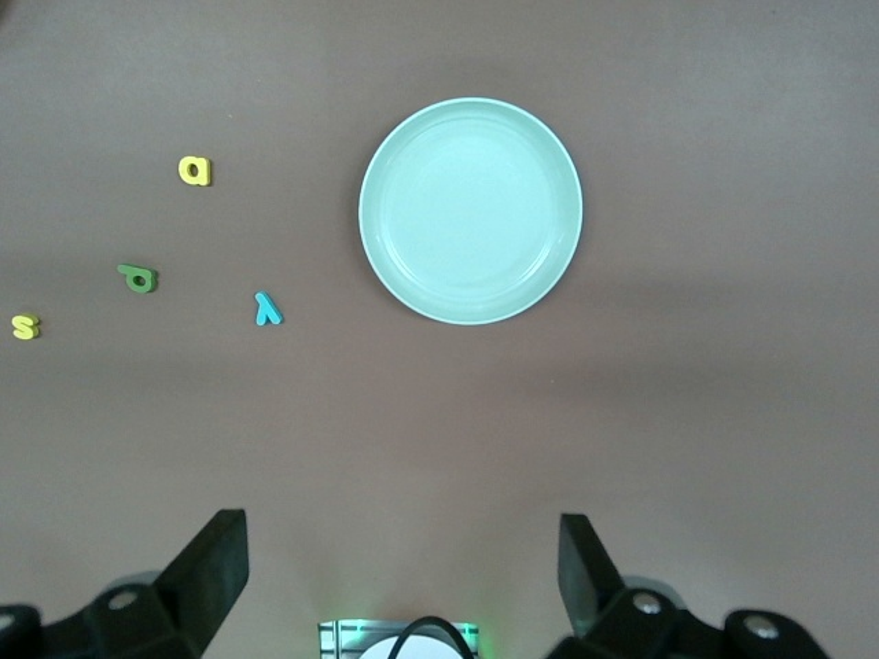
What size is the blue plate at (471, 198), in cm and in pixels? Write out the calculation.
Physical size: about 19.8 cm
Edge pixels: (471, 98), (471, 323)
Size in pixels = 323 - 98 = 225 px
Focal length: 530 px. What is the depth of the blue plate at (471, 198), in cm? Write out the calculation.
Distance from the camera = focal length * physical size / size in pixels = 530 * 19.8 / 225 = 46.6 cm
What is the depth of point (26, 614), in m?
0.11
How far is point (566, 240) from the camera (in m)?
0.48
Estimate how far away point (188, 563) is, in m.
0.12
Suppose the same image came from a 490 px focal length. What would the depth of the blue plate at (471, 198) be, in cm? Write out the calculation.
Distance from the camera = focal length * physical size / size in pixels = 490 * 19.8 / 225 = 43.1 cm
